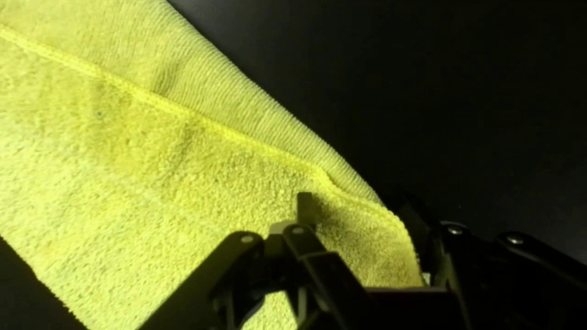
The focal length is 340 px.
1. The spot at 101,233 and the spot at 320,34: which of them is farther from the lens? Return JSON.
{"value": "spot at 101,233"}
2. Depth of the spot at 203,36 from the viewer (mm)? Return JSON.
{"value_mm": 171}
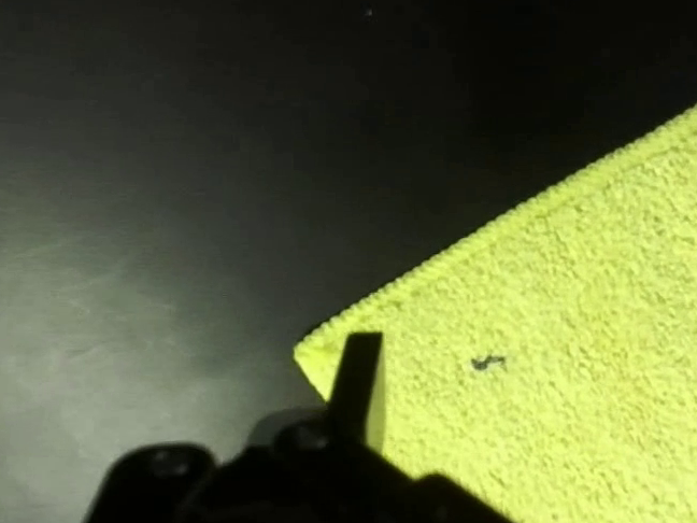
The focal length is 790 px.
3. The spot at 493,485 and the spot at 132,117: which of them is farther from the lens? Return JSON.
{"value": "spot at 493,485"}
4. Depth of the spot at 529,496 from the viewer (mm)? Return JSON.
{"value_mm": 238}
